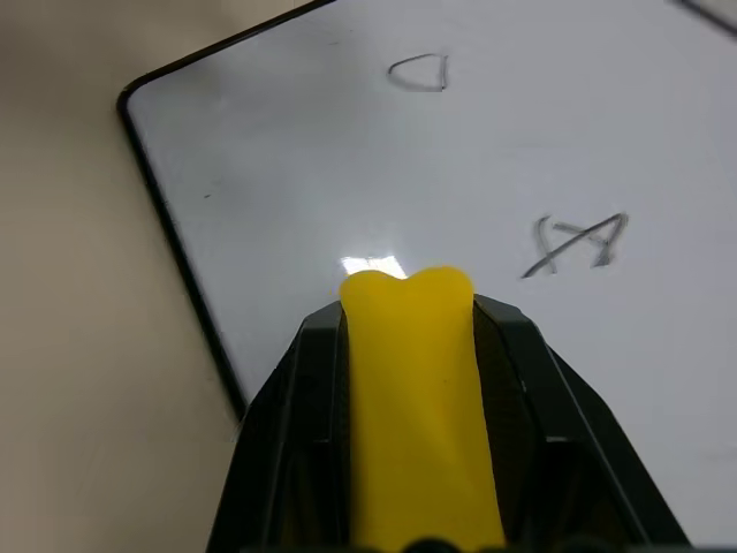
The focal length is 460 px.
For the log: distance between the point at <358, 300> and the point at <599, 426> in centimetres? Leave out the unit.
5.1
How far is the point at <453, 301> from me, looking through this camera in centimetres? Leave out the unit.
9.7
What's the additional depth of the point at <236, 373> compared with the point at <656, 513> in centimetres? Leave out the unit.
8.0
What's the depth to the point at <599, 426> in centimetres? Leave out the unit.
6.3
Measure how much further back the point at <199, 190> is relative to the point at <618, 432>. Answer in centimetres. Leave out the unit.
9.3
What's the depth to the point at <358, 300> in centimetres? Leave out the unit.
9.7
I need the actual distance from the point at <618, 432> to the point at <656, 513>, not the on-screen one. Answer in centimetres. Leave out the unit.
1.1
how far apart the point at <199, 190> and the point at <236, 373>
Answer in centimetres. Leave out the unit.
6.5
